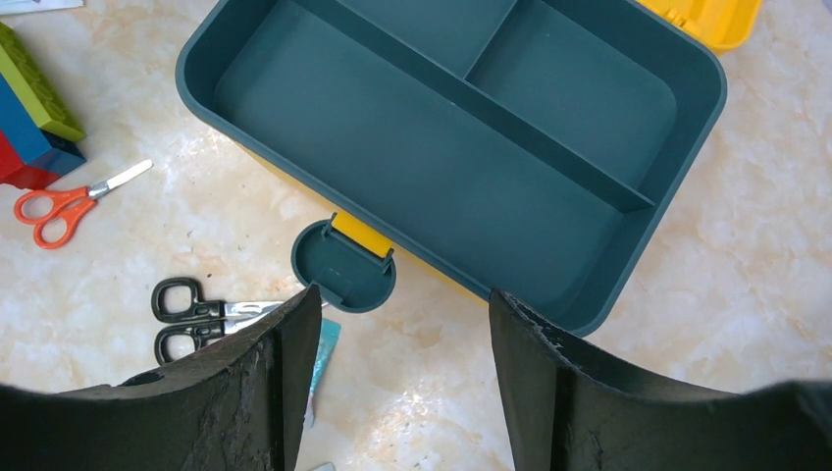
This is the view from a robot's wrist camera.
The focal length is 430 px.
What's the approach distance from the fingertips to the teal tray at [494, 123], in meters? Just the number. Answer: 0.094
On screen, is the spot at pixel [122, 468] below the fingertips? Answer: yes
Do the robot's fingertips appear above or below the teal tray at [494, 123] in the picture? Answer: below
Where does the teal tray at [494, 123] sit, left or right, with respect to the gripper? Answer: right
